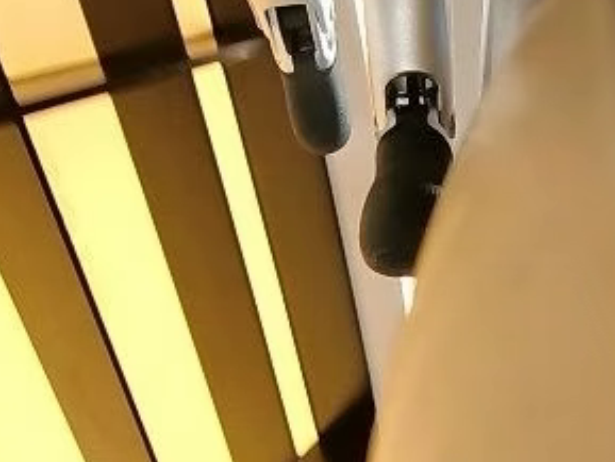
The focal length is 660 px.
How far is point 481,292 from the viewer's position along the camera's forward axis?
69 millimetres

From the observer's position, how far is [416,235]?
0.379 feet

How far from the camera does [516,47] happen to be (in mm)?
84

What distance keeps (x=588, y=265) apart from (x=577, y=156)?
12 mm

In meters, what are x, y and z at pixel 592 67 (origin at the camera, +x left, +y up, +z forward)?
(-0.030, 0.017, 0.066)

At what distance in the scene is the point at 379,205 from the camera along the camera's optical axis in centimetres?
12.6

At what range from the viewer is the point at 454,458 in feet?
0.211

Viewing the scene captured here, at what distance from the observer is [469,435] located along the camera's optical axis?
6.4 cm

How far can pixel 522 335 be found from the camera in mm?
63

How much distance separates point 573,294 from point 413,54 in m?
0.086

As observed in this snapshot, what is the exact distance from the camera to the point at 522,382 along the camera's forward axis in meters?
0.061

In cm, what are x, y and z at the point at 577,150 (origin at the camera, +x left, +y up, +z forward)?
(-2.8, 0.8, 6.5)

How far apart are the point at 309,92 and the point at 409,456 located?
0.103 metres

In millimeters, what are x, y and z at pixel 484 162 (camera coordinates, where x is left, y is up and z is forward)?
(-21, 8, 79)

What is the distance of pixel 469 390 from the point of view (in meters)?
0.066
